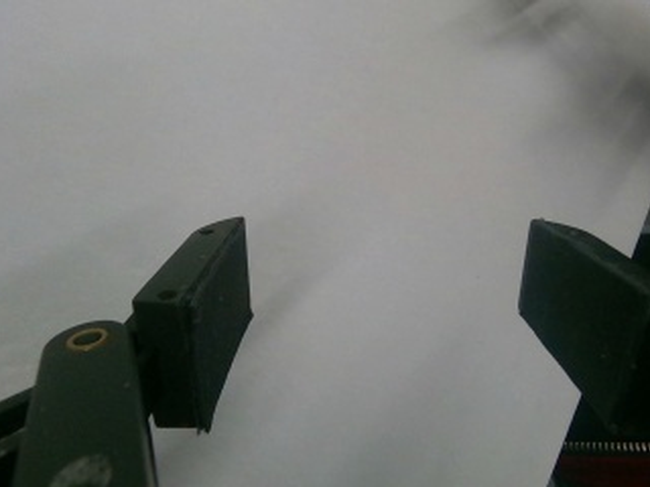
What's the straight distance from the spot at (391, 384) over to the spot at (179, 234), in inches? 3.6in.
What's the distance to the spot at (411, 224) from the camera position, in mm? 192mm.
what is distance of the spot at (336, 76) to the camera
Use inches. 8.3in.
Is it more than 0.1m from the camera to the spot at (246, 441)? Yes.
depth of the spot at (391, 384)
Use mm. 159mm.
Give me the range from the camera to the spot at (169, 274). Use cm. 7.7cm.
